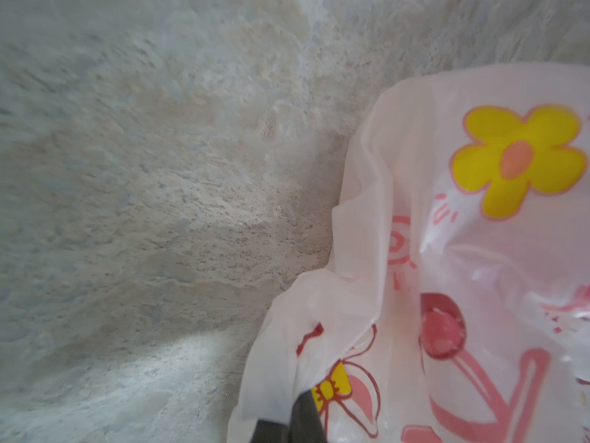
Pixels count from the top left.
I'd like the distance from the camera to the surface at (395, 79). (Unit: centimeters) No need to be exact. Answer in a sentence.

Its depth is about 12 centimetres.

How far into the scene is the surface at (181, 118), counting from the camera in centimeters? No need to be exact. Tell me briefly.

8 centimetres or so.

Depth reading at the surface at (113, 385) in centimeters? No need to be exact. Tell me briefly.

Around 9 centimetres.

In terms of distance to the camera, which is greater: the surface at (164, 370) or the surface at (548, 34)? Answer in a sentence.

The farther one is the surface at (548, 34).

